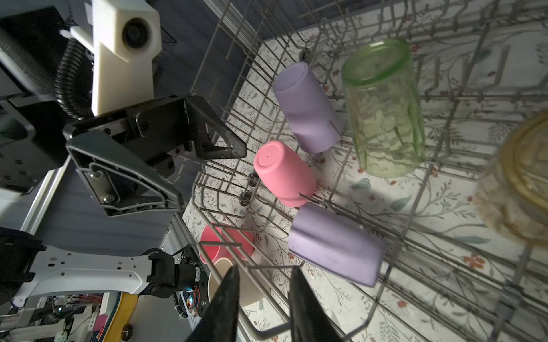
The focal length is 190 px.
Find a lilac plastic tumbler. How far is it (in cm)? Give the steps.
Position in the image: (305, 105)
Endpoints: (286, 68), (327, 149)
Span in pixels = √((327 − 286)² + (149 − 68)²) = 91 px
Physical span ≈ 14.0 cm
Depth = focal length × physical span / span in pixels = 190 × 14.0 / 91 = 29.2 cm
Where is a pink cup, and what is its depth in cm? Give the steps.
Position in the image: (286, 175)
Endpoints: (268, 189), (300, 159)
Span in pixels = √((300 − 268)² + (189 − 159)²) = 44 px
Physical span ≈ 6.6 cm
Depth = focal length × physical span / span in pixels = 190 × 6.6 / 44 = 28.5 cm
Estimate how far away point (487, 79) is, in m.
0.255
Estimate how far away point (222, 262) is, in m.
0.357
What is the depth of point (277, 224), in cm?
42.0
